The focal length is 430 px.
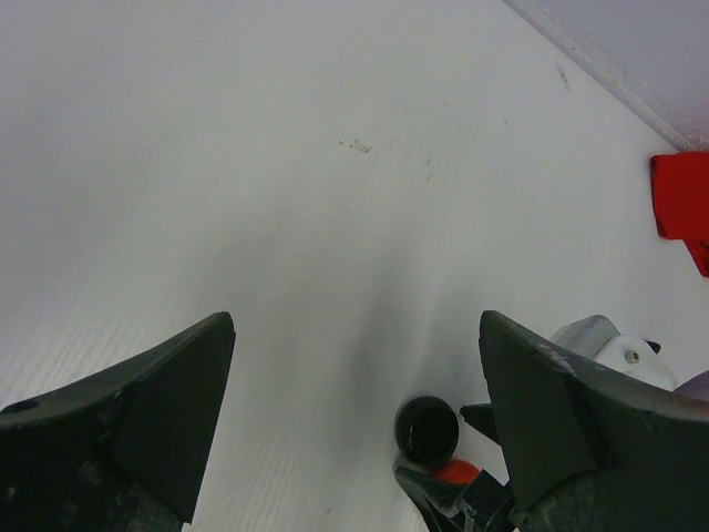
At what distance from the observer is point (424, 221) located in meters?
0.363

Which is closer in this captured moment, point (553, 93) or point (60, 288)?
point (60, 288)

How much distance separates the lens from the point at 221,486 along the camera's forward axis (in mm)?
257

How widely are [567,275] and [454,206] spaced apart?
142mm

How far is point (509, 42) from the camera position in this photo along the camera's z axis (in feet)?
1.504

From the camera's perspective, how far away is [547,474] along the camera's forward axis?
9.7 centimetres

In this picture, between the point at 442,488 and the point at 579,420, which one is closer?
the point at 579,420

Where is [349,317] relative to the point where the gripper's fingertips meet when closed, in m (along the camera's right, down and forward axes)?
(-0.006, 0.019, 0.166)

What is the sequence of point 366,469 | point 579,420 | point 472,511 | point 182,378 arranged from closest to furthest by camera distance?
point 579,420 < point 182,378 < point 472,511 < point 366,469

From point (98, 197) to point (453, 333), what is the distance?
0.886ft

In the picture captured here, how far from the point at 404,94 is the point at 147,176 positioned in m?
0.226

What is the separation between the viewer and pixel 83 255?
0.253 m

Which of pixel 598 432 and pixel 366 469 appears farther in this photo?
pixel 366 469

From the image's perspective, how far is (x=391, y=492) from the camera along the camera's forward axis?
301 mm

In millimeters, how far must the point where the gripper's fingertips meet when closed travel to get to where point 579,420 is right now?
81

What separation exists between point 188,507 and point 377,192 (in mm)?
273

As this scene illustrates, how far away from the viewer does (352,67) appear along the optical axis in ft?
1.196

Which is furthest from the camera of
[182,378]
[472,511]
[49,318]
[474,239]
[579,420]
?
[474,239]

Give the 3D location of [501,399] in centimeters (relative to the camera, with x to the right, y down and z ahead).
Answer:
(4.1, 3.9, 12.6)

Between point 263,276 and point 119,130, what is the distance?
13.1 centimetres

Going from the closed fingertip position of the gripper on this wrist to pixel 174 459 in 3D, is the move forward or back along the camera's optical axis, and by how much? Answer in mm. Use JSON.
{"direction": "back", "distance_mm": 48}

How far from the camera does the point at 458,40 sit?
16.74 inches

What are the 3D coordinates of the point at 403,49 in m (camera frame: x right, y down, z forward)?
(0.039, -0.197, 0.393)

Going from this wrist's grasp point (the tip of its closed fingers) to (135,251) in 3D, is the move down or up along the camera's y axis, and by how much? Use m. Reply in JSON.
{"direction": "up", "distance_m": 0.028}

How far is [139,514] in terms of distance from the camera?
0.085 metres

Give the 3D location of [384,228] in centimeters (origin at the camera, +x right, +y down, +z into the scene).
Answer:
(1.9, -2.9, 34.5)

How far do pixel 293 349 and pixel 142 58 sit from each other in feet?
0.734
